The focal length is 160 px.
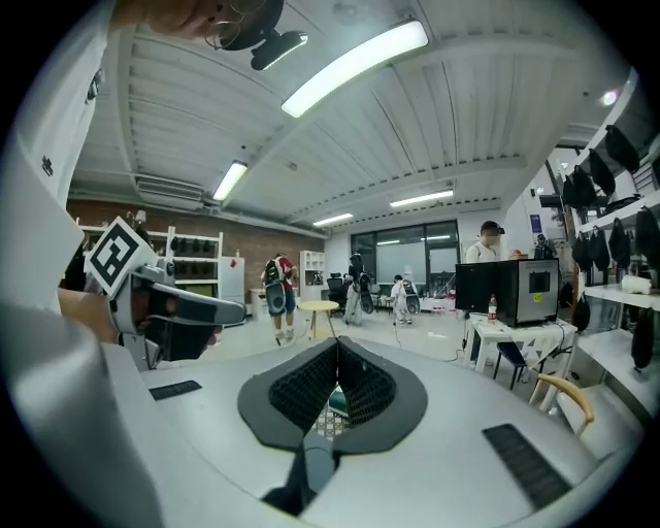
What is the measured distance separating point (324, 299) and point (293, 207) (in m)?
3.003

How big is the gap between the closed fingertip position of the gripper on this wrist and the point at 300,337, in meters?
2.890

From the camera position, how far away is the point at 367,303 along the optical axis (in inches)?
126.41

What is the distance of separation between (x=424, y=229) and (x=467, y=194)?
157.3 centimetres

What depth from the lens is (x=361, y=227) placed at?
518.5cm

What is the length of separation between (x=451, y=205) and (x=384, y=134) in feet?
10.044

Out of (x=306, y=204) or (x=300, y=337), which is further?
(x=306, y=204)

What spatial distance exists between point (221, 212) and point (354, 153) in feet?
10.169

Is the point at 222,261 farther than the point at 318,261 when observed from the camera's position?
No

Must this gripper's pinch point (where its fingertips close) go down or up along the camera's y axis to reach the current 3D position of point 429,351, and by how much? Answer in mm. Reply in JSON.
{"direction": "down", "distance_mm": 1220}

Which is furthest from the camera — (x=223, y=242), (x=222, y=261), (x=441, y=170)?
(x=223, y=242)

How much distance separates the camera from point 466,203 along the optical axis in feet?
10.547

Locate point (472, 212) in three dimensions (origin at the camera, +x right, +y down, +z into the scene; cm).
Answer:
(355.7, -131.1, 321.6)

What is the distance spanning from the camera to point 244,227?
3712 millimetres

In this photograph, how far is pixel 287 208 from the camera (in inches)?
155.63

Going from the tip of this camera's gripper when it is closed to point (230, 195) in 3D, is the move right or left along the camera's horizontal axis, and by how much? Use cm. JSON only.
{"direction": "left", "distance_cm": 206.6}

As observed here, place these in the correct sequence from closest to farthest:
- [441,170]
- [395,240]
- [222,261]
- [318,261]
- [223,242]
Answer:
[441,170] < [222,261] < [223,242] < [395,240] < [318,261]

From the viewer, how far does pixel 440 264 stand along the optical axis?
3862mm

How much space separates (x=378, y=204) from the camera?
385.9 cm

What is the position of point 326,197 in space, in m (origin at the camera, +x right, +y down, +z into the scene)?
(-0.247, -1.509, 3.426)

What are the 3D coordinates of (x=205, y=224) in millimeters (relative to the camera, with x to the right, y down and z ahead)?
(-3057, -898, 2940)

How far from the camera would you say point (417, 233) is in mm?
4316

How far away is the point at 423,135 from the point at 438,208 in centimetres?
274.0

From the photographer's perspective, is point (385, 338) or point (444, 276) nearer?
point (385, 338)

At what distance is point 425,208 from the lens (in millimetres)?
3911

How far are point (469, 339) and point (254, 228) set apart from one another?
4.808 meters

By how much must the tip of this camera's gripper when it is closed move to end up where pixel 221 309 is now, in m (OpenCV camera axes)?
(-0.117, -0.003, 0.034)
